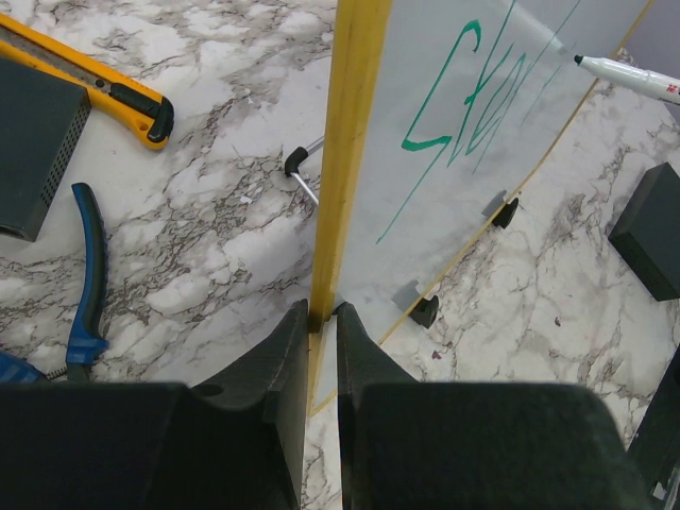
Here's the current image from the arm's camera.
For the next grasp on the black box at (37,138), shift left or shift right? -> Left
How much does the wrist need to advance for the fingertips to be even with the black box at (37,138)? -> About 132 millimeters
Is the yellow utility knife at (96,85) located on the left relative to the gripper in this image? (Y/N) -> Y
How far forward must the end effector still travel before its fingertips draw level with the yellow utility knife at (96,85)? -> About 185 millimeters
